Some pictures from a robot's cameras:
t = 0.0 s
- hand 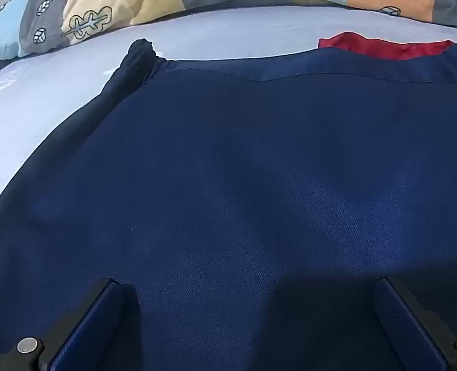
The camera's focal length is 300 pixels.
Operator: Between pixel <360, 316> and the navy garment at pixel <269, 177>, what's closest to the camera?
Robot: pixel <360, 316>
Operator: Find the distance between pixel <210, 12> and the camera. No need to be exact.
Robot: roughly 518mm
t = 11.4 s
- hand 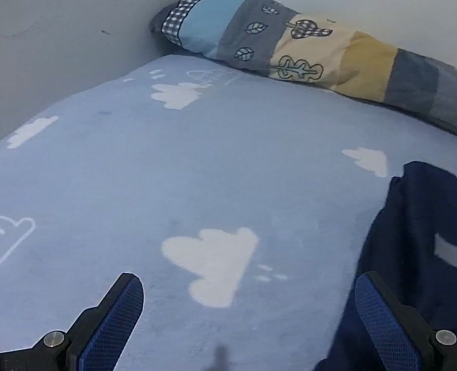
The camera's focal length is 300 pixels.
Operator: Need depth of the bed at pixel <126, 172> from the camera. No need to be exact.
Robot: roughly 447mm
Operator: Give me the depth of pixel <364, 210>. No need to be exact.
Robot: roughly 412mm
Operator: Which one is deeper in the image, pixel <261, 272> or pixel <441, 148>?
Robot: pixel <441, 148>
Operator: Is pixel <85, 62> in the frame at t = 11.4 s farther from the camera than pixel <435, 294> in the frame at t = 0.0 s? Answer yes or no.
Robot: yes
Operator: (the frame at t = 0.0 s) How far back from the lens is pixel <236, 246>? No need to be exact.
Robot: roughly 109mm
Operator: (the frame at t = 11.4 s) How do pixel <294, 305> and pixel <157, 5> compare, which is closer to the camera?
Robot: pixel <294, 305>
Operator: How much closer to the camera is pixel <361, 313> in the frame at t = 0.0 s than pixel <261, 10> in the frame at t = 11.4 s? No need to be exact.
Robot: 655mm
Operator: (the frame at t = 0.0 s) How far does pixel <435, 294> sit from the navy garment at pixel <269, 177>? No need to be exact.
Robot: roughly 81mm
